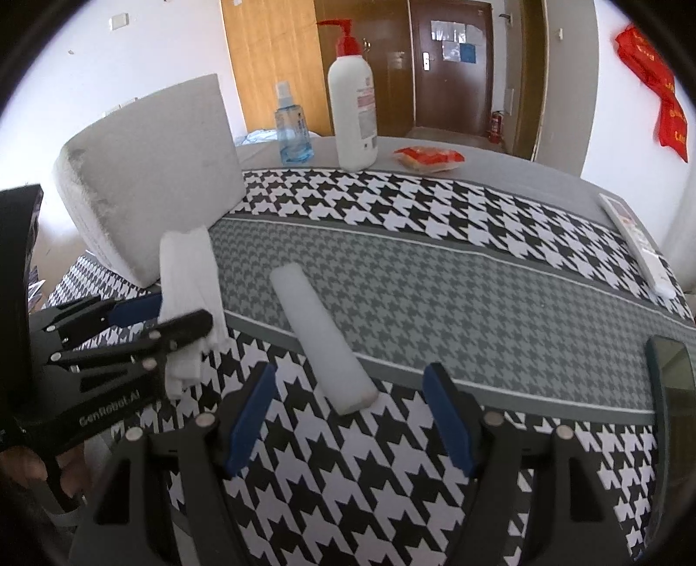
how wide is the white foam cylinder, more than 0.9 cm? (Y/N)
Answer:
Y
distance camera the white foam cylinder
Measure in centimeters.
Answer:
about 12.0 cm
